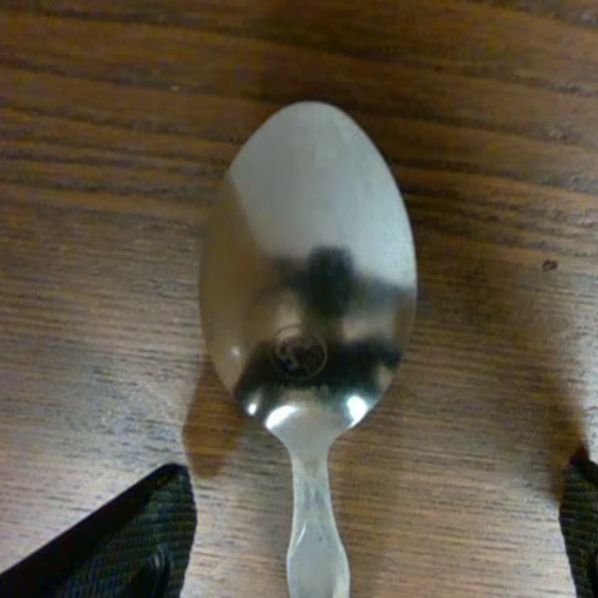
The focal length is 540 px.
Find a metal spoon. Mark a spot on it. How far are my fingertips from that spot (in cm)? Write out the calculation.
Where the fingertips would meet: pixel (376, 491), depth ≈ 9.5 cm
Metal spoon: pixel (308, 276), depth ≈ 6.7 cm
Ahead = object depth - fingertip depth = 6.7 - 9.5 = -2.8 cm
Right of the fingertips ≈ -0.8 cm
Down from the fingertips ≈ -3.7 cm
Distance = sqrt(ahead^2 + right^2 + down^2) = sqrt((-2.8)^2 + (-0.8)^2 + (-3.7)^2) = 4.7 cm
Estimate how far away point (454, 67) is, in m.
0.07
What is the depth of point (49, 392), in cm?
9.2
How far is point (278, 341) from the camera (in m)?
0.07
